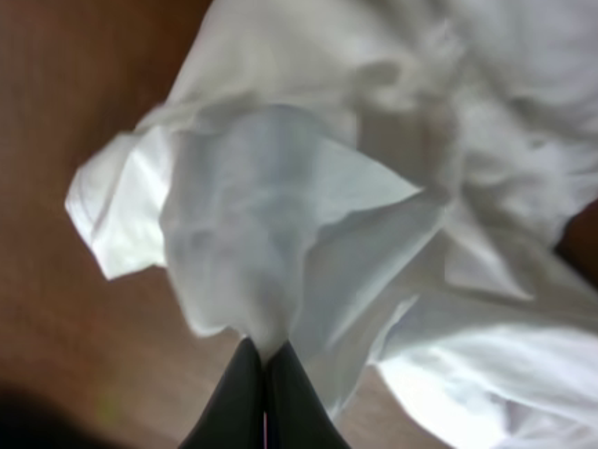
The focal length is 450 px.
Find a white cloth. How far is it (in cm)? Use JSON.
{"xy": [423, 94], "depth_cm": 23.8}
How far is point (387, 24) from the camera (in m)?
0.220
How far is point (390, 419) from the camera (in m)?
0.316
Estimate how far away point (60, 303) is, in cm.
25.4
